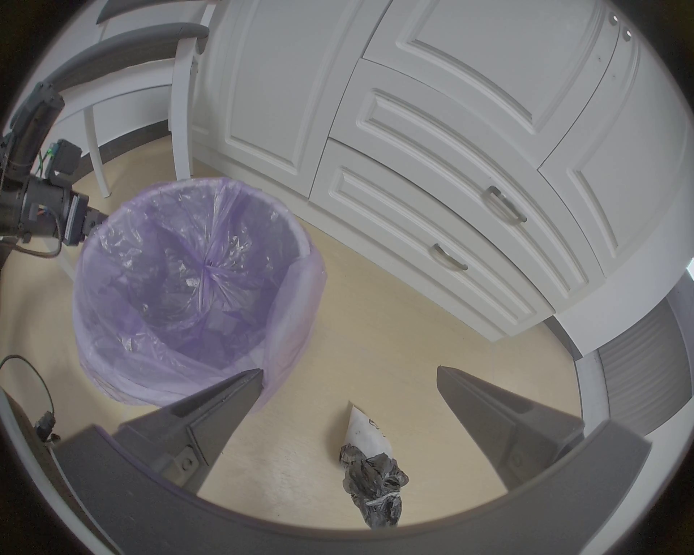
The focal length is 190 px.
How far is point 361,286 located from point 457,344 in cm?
35.0

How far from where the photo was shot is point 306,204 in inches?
20.33

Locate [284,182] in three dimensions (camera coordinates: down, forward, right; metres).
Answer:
(-0.273, 0.484, -0.177)

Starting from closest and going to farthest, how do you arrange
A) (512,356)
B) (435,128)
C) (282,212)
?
(282,212)
(435,128)
(512,356)

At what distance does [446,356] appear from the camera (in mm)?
466

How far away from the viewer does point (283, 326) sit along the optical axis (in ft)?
0.408

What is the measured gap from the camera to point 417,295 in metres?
0.557

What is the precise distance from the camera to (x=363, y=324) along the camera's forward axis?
0.434m

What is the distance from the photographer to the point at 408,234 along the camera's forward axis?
45.0 centimetres

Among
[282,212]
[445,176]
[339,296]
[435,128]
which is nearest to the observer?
[282,212]

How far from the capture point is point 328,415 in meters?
0.293

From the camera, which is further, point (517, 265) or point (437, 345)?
point (437, 345)

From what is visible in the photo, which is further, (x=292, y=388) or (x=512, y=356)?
(x=512, y=356)

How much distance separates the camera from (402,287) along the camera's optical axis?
0.552m

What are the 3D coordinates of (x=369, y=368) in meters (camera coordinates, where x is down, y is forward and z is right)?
(0.192, 0.376, 0.049)

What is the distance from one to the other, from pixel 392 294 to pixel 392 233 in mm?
170

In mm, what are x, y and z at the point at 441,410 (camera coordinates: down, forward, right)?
(321, 367, 231)

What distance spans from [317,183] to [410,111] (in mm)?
276

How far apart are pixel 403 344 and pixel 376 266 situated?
24.0 cm

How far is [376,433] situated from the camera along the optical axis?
0.255 m

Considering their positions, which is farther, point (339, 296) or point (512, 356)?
point (512, 356)

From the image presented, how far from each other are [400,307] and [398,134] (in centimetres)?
41.5

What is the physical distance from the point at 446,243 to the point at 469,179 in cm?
16.1
